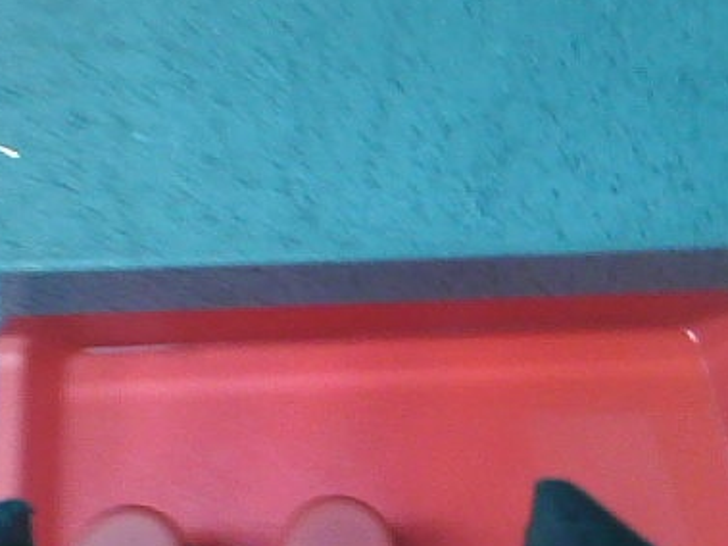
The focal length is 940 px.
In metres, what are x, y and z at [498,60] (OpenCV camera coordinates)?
(0.051, -0.082, 0.377)

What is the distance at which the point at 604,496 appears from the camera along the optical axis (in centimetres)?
40.0

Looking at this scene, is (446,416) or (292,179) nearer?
(292,179)

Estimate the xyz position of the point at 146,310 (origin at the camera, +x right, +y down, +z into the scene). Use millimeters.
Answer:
(-83, 14, 356)

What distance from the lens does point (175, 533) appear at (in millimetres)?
302

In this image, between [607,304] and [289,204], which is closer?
[289,204]

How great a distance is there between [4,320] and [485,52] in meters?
0.219

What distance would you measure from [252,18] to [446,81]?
8.0 cm

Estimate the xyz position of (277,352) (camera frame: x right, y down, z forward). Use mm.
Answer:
(-38, 35, 411)

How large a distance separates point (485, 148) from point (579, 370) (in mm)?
119

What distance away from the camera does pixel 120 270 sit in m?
0.324

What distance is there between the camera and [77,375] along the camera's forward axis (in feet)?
1.303

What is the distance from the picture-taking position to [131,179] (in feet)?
1.105

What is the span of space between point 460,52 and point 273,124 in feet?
0.262

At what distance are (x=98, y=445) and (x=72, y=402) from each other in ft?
0.072

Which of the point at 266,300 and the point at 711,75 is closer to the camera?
the point at 266,300

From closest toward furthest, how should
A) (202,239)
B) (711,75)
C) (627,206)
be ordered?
(202,239), (627,206), (711,75)

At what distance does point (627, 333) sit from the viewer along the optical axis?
1.408 ft

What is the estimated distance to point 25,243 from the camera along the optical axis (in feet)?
1.055

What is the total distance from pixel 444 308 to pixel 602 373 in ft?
0.269

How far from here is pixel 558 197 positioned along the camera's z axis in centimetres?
35.3

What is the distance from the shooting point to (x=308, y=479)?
0.390 m

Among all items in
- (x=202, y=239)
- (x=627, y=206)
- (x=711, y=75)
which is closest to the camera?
(x=202, y=239)
